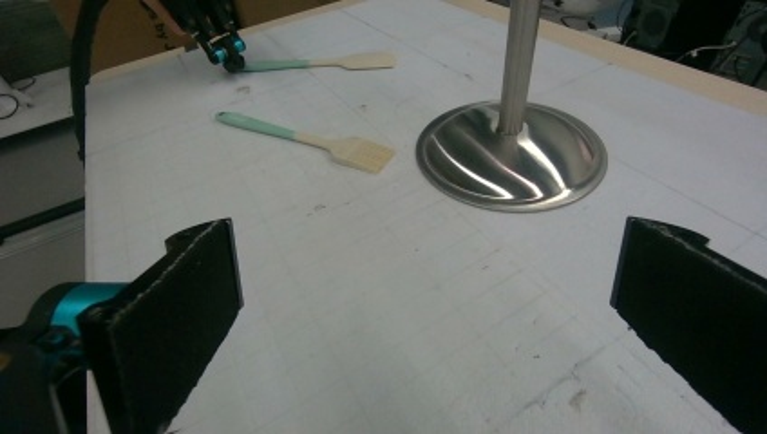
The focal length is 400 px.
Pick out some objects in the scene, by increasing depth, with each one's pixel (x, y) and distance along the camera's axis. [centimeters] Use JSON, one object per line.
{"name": "metal stand", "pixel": [512, 154], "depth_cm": 30.1}
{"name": "wooden spatula", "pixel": [357, 152], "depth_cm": 32.9}
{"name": "wooden spatula", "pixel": [362, 60], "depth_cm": 47.1}

